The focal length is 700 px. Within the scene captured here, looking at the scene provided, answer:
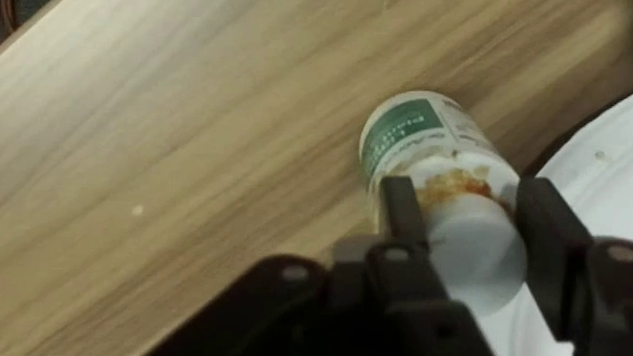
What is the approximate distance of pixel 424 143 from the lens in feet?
0.608

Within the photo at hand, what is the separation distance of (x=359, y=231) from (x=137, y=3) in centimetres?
11.4

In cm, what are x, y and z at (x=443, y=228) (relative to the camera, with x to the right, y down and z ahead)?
(2.8, 1.1, 15.4)

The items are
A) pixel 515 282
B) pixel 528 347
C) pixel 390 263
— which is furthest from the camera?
pixel 528 347

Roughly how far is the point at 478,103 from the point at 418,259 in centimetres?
13.4

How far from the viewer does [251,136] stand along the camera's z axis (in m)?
0.254

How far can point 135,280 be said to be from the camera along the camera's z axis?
274 millimetres

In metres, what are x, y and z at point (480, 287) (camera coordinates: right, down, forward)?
(0.036, 0.024, 0.156)

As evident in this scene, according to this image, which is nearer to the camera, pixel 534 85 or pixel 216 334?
pixel 216 334

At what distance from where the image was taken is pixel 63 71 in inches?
9.83

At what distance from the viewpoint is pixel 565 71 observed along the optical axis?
241mm

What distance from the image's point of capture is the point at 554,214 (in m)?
0.146

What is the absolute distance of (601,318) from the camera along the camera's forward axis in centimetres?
11.4

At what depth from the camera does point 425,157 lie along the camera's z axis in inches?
6.95

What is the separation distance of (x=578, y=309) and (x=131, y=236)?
0.180m

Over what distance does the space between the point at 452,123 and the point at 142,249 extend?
5.24 inches

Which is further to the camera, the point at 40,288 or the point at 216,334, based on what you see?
the point at 40,288

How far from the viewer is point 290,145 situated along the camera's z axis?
0.255m

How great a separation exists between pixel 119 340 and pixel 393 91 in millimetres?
145

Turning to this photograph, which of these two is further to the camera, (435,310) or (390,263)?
(390,263)

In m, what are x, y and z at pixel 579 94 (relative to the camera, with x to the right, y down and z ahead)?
(0.093, -0.030, 0.244)

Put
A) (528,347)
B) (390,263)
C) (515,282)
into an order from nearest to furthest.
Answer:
(390,263) < (515,282) < (528,347)

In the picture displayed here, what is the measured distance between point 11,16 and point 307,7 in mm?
1204
